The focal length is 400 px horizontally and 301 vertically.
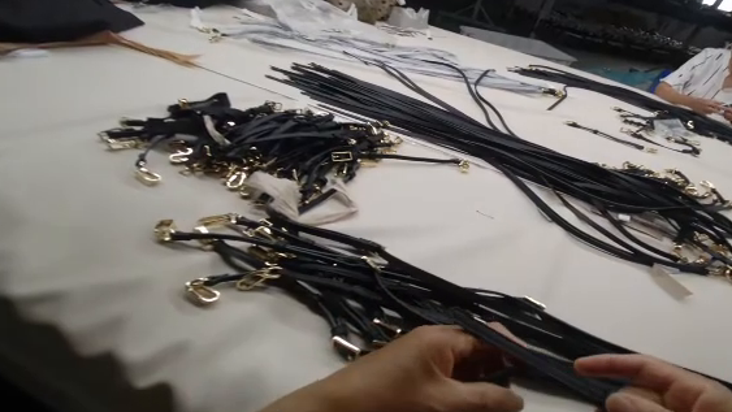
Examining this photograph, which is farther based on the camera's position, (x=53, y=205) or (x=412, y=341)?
(x=53, y=205)

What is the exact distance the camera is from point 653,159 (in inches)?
33.88

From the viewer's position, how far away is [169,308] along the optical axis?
0.444 metres

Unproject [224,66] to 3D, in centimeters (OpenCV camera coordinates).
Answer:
(-30.2, -41.4, 96.4)

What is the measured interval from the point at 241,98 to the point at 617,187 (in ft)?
2.440

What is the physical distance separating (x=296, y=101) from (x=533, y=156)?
50.8 cm

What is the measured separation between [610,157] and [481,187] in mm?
419

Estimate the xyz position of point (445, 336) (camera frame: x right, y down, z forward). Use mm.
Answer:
(53, 112, 267)

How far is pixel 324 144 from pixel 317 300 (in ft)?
1.127

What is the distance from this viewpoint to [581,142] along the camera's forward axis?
0.878 metres

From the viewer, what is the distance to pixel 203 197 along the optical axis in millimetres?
593

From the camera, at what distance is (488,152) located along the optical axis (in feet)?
2.453

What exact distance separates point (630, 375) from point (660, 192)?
1.790 feet

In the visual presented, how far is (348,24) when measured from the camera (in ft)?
4.875

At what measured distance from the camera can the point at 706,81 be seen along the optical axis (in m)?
1.396

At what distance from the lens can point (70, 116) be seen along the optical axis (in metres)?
0.704

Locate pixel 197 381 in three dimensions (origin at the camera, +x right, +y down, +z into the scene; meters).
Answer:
(-0.129, 0.188, 0.397)

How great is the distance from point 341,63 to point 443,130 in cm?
49.4

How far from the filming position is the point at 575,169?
2.273ft
